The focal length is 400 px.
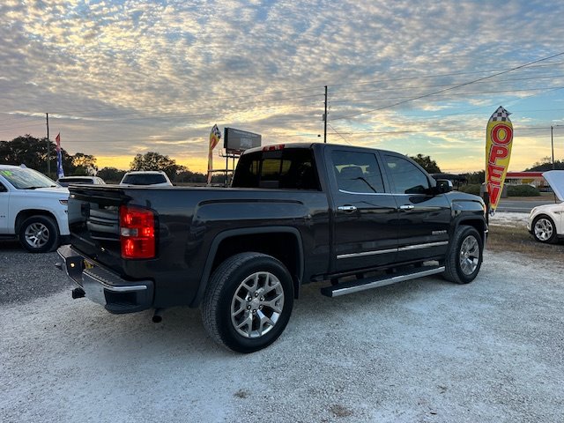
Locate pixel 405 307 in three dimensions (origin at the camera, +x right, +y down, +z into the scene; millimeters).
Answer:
(1465, 1132, 4719)

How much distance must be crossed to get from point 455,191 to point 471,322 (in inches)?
92.5

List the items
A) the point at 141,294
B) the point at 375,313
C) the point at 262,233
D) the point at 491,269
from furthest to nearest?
the point at 491,269 > the point at 375,313 > the point at 262,233 > the point at 141,294

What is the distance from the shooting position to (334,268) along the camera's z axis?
4.14 meters

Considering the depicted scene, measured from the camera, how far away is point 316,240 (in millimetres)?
3930

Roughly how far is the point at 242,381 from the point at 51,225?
641 cm

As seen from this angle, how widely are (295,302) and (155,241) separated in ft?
7.76

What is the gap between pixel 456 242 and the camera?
561 cm

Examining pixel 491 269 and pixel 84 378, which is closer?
pixel 84 378

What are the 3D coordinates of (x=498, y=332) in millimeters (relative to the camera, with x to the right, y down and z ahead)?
(2143, 1200, 3949)

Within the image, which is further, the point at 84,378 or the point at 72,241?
the point at 72,241

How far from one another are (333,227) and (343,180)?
0.59 m

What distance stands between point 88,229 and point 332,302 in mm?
2852

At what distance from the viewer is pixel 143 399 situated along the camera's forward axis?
2738 millimetres

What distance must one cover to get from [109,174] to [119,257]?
51.8 metres

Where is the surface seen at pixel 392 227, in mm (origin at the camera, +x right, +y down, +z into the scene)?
(1300, 192, 4688)

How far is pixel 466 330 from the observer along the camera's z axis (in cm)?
399

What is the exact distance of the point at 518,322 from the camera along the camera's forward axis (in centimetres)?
423

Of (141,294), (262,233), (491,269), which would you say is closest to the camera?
(141,294)

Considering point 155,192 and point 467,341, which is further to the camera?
point 467,341

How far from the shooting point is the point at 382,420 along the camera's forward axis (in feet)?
8.28

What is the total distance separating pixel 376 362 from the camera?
10.8 ft

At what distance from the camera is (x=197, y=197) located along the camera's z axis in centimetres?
316
